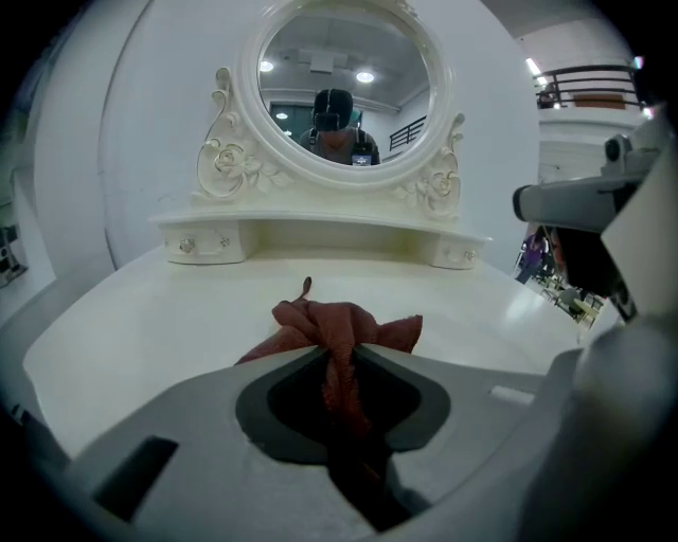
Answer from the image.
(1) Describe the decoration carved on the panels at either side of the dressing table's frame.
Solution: The panels are carved with flowers, leaves and curling scrolls.
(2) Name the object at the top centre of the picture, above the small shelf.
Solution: It is an oval mirror in a white frame.
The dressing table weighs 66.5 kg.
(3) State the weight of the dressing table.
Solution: 66.5 kg
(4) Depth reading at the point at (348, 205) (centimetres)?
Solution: Relative to the camera, the point at (348, 205) sits at a depth of 35.4 cm.
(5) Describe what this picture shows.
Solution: A gripper holds a reddish-brown cloth over a white dressing table with an ornate mirror, in which a person is reflected.
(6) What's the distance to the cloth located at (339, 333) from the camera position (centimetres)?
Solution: Seen from the camera, the cloth located at (339, 333) lies at a depth of 10.9 cm.
